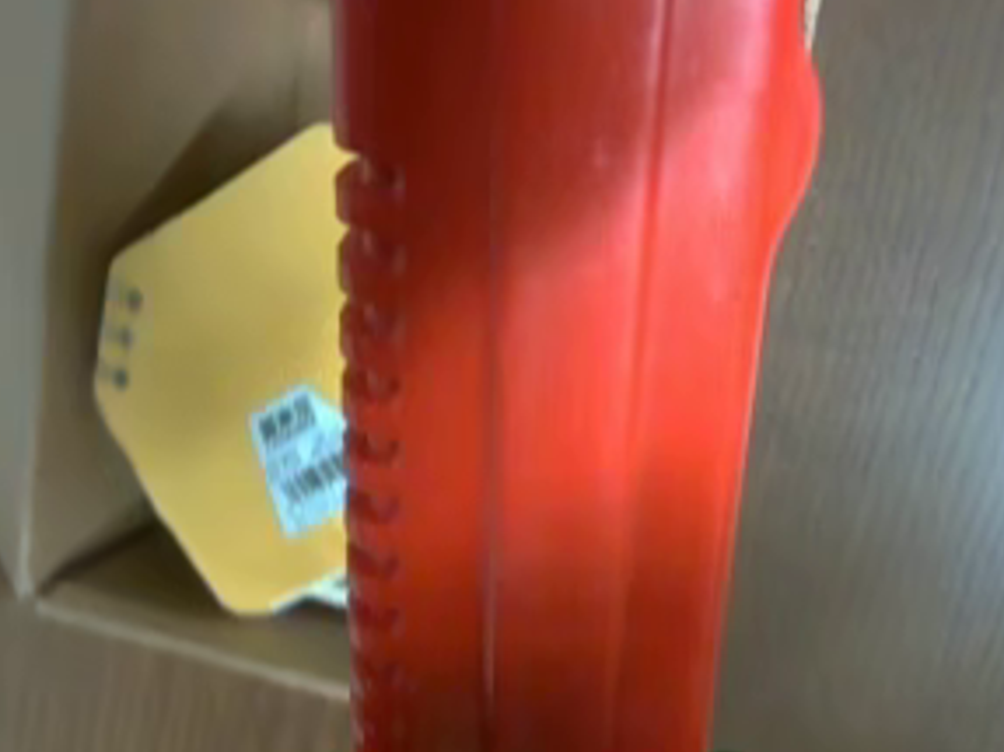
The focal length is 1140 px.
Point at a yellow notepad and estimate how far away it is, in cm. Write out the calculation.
Pixel: (222, 302)
Edge pixels: (220, 194), (220, 599)
Span in the image = 599 - 194 = 405 px
Physical span ≈ 8.1 cm
Distance = focal length · physical span / span in the image = 1140 · 8.1 / 405 = 22.8 cm
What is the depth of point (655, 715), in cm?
7.6
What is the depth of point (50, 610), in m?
0.25
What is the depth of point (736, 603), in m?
0.31
